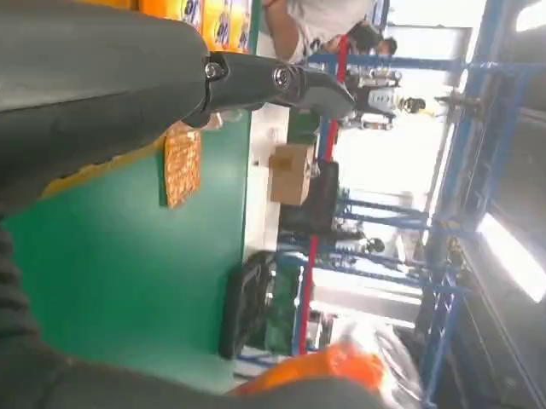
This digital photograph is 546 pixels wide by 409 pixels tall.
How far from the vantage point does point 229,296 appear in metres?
0.972

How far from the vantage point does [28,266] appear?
1.112 feet

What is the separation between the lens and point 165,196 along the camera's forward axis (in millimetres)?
594

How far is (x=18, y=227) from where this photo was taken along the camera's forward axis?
32.3 cm

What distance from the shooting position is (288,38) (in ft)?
3.417

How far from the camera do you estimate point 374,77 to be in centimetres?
373.2
